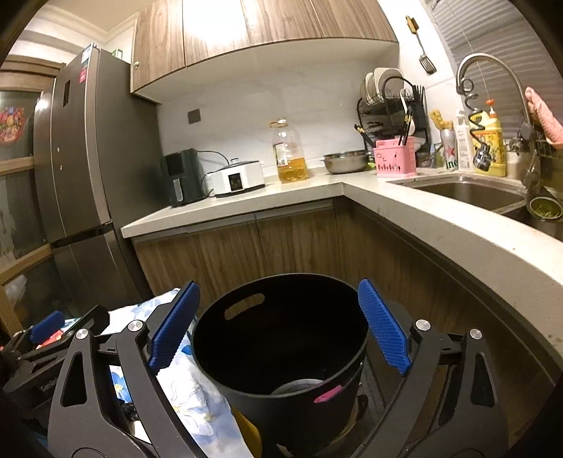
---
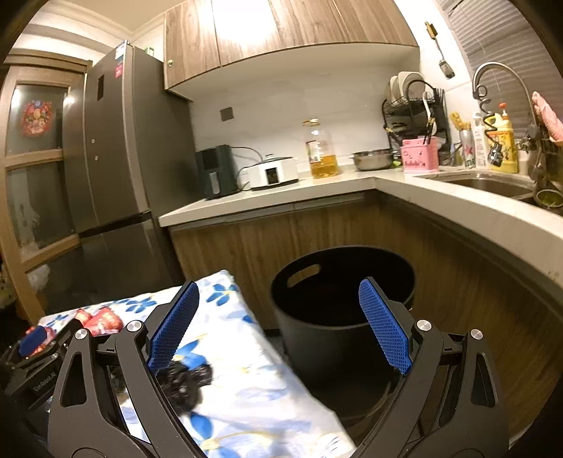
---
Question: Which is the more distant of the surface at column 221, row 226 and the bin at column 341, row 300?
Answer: surface at column 221, row 226

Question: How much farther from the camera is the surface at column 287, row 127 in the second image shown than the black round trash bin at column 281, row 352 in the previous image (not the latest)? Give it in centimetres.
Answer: 89.3

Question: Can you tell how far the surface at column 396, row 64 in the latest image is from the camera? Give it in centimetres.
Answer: 100.1

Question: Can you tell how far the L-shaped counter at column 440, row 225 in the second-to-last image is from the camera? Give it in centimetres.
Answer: 21.7

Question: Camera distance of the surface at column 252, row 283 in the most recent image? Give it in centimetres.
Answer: 95.9

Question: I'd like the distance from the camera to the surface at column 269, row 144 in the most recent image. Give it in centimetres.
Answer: 130.3

